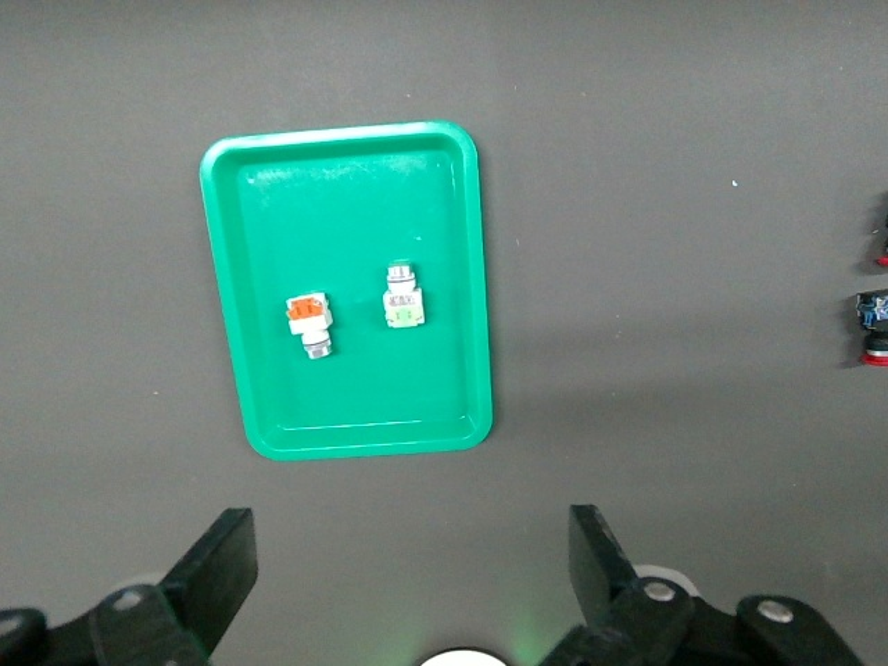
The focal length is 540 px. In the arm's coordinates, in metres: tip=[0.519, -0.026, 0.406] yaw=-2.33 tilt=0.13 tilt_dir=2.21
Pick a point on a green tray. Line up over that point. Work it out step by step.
Green tray: pixel (312, 211)
Going straight down, the gripper lands at: (447, 313)
Error right in the picture ≈ -0.132 m
Error up in the picture ≈ 0.106 m
Picture right, in the arm's axes = (cos(yaw), sin(yaw)) = (cos(-2.33), sin(-2.33)) = (-0.688, -0.725)
Picture up, in the arm's axes = (-sin(yaw), cos(yaw)) = (0.725, -0.688)
Move = error right × picture right + error up × picture up = -0.132 × (-0.688, -0.725) + 0.106 × (0.725, -0.688) = (0.168, 0.023) m
Goal = tip + move = (0.519, -0.026) + (0.168, 0.023) = (0.687, -0.003) m
Distance to move = √(0.168² + 0.023²) = 0.170 m
Already lined up (within 0.02 m)? 0.170 ≥ 0.02, so no
